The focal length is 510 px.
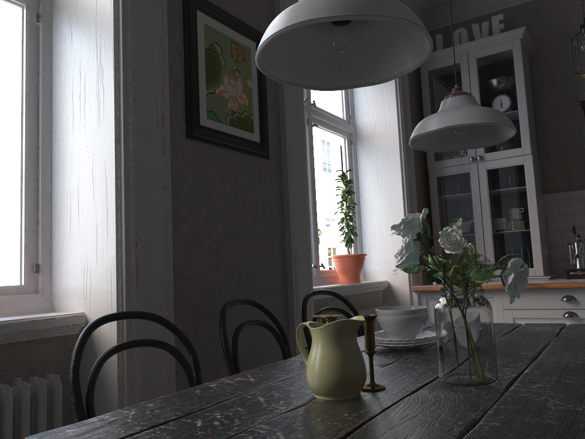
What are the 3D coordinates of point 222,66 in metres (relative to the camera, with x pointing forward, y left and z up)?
(2.18, 0.39, 0.66)

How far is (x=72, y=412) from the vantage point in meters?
1.69

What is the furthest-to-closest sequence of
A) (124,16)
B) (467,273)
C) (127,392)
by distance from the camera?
(124,16), (127,392), (467,273)

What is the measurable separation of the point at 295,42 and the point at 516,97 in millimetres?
3155

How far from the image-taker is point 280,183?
8.11 feet

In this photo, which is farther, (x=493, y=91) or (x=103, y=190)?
(x=493, y=91)

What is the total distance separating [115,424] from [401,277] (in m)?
2.98

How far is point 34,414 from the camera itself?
152 centimetres

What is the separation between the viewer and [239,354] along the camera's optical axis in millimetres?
2095

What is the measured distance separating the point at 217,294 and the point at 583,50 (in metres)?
2.28

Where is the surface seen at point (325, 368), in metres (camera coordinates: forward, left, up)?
(1.07, -0.02, -0.32)

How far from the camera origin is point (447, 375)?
3.77ft

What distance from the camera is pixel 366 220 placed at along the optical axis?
156 inches

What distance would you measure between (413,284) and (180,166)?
232cm

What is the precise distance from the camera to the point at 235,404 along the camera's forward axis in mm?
1081

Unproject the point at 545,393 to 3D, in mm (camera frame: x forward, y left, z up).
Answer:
(1048, -480, -360)

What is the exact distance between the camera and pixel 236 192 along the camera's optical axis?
218cm

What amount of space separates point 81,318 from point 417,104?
3365 mm

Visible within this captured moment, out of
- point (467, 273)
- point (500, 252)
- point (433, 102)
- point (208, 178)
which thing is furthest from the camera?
point (433, 102)

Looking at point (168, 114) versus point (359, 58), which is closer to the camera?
point (359, 58)

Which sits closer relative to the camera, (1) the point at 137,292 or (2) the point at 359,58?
(2) the point at 359,58

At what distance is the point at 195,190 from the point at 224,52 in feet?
2.15

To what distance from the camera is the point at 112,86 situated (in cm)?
170
